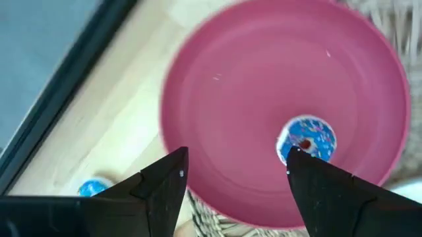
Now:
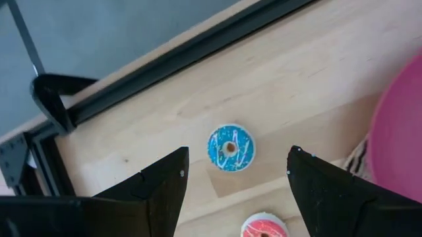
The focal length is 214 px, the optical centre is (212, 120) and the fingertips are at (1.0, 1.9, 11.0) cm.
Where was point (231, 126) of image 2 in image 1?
[87, 182]
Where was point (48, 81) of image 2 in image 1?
out of view
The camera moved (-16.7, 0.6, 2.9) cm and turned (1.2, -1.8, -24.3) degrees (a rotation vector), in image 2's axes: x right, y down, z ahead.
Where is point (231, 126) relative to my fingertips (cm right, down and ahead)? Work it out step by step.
In image 1: (87, 182)
Lens distortion: small
Without the rotation = (87, 182) rotated by (-1.2, 1.8, 24.3) degrees = (80, 131)
Parallax in x = 80 - 231 = -151 px
Pixels from centre = 80 - 212 = -132 px
Depth = (focal length × move right - pixels from centre × move ahead) / parallax = (214 × (-16.7) - (-132) × 2.9) / (-151) = (-3573.8 - (-382.8)) / (-151) = -3191 / (-151) = 21.1 cm
Right of the camera = (x - centre x) × depth / focal length = (231 - 212) × 21.1 / 214 = 1.9 cm
Down from the camera = (y - centre y) × depth / focal length = (126 - 120) × 21.1 / 214 = 0.6 cm
From the fingertips = (right, down, depth) - fingertips = (1.9, 0.6, 21.1) - (1.0, 1.9, 11.0) = (0.9, -1.3, 10.1) cm
Between the fingers? no
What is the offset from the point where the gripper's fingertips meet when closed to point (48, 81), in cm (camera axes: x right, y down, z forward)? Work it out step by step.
In image 1: out of view, so can't triangulate
Depth ≈ 23.6 cm
Right of the camera ≈ -18.4 cm
Down from the camera ≈ -4.4 cm
From the fingertips = (right, down, depth) - fingertips = (-18.4, -4.4, 23.6) - (1.0, 1.9, 11.0) = (-19.4, -6.3, 12.6) cm
Between the fingers? no
